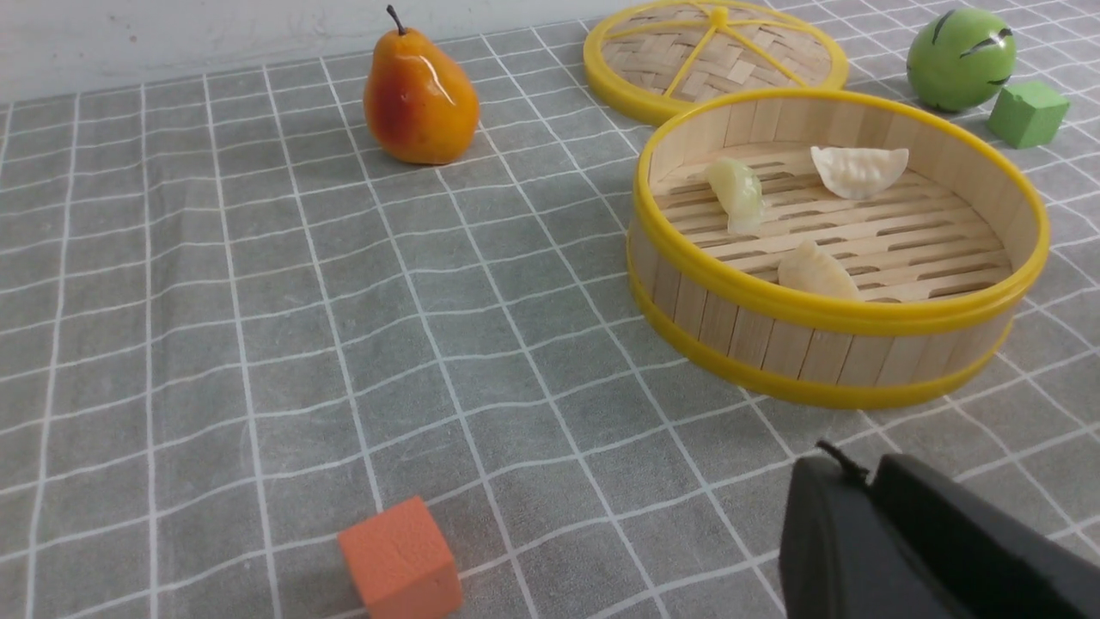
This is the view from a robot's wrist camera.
Does the dumpling at pixel (x=857, y=170) measure less than 0.05m from side to side?
=> yes
